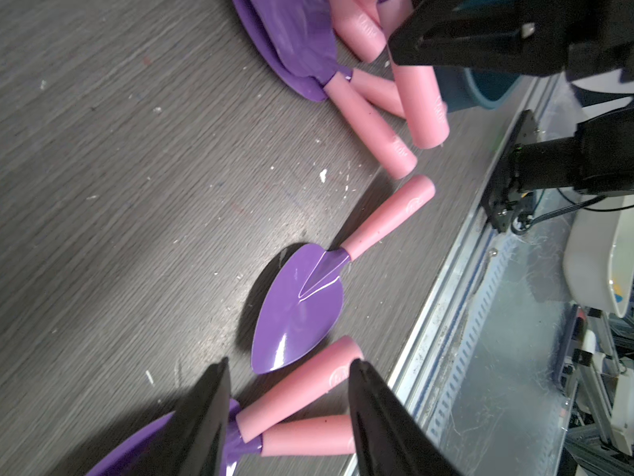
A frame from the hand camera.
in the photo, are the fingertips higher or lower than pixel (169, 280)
In the photo, the fingertips appear lower than pixel (169, 280).

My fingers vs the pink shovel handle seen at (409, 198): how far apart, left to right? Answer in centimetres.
The left-right offset of the pink shovel handle seen at (409, 198) with respect to the end effector is 11.1 centimetres to the right.

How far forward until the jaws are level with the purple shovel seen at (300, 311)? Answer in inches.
Along the gripper's pointing direction, the purple shovel seen at (300, 311) lies ahead of the fingertips by 3.9 inches.

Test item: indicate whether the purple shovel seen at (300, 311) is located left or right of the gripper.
From the hand's current position, the purple shovel seen at (300, 311) is to the right.

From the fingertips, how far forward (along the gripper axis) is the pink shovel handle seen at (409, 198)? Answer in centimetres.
Measured along the approach axis, the fingertips are short of the pink shovel handle seen at (409, 198) by 16.0 centimetres.

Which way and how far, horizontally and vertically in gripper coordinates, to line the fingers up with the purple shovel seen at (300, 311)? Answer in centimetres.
Aligning the claw with the purple shovel seen at (300, 311) in gripper coordinates takes 1.3 centimetres to the right and 6.5 centimetres down.

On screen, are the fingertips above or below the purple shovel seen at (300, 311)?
The fingertips appear below the purple shovel seen at (300, 311) in the photo.

